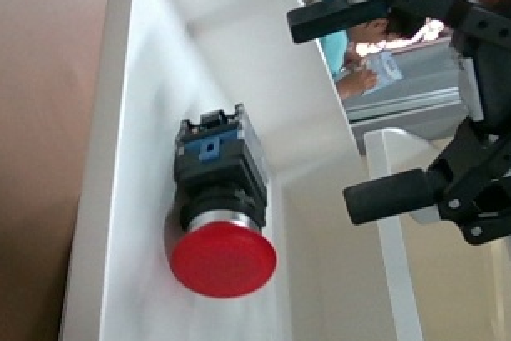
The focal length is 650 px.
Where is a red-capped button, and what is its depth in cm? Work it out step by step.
Pixel: (222, 259)
Endpoints: (171, 259), (276, 259)
Size in the image = 276 - 171 = 105 px
Actual size ~ 3.8 cm
Depth = focal length * actual size / size in the image = 650 * 3.8 / 105 = 23.5 cm
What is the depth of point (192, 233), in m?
0.235
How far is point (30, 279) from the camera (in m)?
0.413
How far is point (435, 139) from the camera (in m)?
0.419
